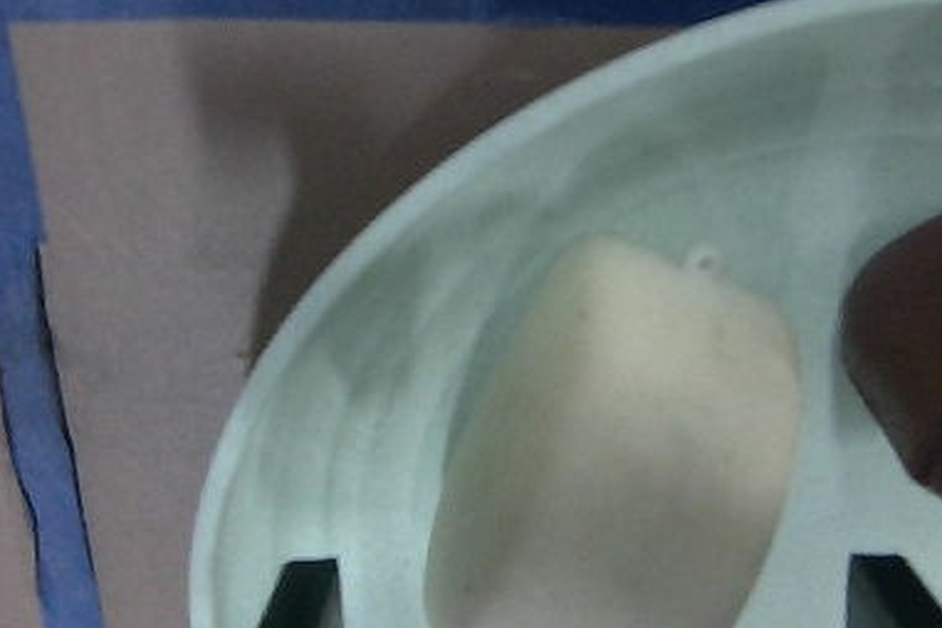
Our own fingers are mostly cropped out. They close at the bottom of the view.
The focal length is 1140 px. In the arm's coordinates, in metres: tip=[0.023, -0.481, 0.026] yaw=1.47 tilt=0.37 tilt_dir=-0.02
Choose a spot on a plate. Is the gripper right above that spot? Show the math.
Plate: at (794, 132)
Where the gripper would land: (589, 609)
Gap right in the image ~ 0.029 m
Gap up in the image ~ 0.062 m
Image right, in the arm's axes = (cos(yaw), sin(yaw)) = (cos(1.47), sin(1.47)) = (0.101, 0.995)
Image up, in the arm's axes = (-sin(yaw), cos(yaw)) = (-0.995, 0.101)
Move = gap right * image right + gap up * image up = 0.029 * (0.101, 0.995) + 0.062 * (-0.995, 0.101) = (-0.059, 0.035) m
Goal = tip + move = (0.023, -0.481) + (-0.059, 0.035) = (-0.036, -0.446) m
Length of the move = sqrt((-0.059)**2 + 0.035**2) = 0.069 m
Lined up (within 0.02 m)? 0.069 >= 0.02, so no
